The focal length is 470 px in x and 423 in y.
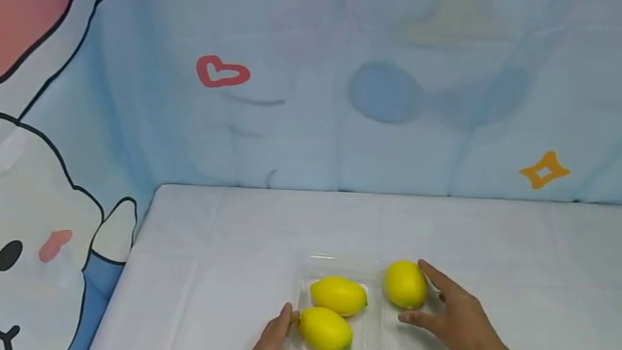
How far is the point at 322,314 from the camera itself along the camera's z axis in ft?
1.957

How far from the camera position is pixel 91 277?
62.3cm

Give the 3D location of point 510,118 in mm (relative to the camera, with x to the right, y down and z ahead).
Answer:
(263, -79, 674)

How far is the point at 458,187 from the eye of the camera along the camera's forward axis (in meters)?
0.811

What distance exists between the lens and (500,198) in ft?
2.664

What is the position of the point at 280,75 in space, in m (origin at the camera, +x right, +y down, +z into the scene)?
(-0.041, -0.144, 0.638)

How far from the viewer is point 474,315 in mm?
554

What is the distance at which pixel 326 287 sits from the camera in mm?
618

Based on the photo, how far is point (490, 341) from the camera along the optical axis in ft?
1.727

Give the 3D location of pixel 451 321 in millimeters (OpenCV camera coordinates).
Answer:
(165, 192, 553)

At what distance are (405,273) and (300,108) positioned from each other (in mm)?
293

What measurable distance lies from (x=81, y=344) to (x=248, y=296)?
24.0 cm

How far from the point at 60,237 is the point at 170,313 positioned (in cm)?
19.9

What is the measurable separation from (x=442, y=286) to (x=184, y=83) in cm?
45.5

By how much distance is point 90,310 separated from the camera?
0.601 meters

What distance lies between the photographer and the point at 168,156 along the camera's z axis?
780mm
